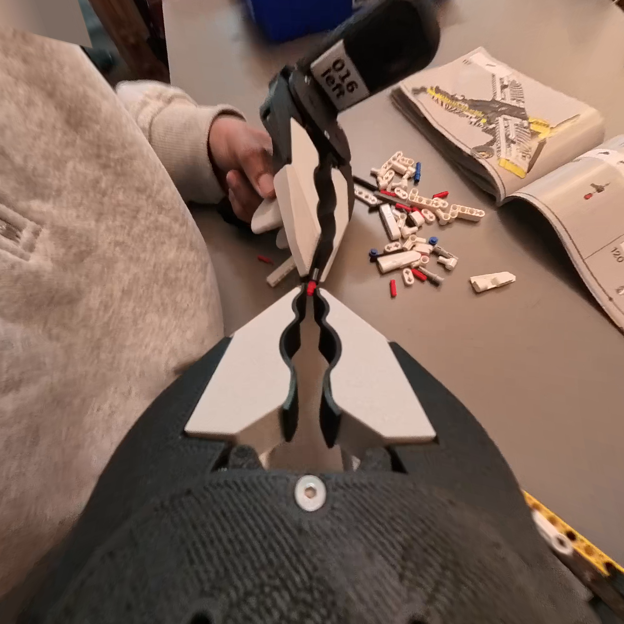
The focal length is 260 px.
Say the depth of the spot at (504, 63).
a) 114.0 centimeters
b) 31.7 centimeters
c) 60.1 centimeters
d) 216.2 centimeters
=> b
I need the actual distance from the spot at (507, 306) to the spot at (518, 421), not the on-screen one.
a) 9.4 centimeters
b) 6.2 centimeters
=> a
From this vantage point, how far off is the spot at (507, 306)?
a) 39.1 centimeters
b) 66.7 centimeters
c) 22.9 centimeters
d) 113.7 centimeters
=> c
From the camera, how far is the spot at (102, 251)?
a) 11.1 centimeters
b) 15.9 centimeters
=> b
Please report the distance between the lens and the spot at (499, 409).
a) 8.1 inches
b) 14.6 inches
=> a
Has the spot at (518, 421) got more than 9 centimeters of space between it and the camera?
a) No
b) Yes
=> b
